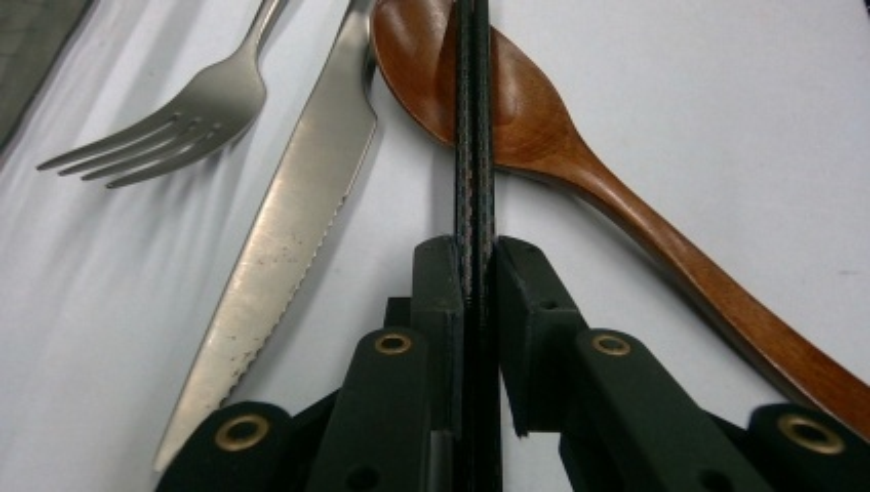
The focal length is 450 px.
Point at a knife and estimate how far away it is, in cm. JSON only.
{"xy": [333, 132], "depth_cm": 12.6}
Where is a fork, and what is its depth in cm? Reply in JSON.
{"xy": [206, 117], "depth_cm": 12.5}
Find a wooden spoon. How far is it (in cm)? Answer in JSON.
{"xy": [542, 150], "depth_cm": 11.4}
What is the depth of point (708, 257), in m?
0.114
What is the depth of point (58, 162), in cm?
12.1
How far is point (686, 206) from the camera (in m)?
0.130
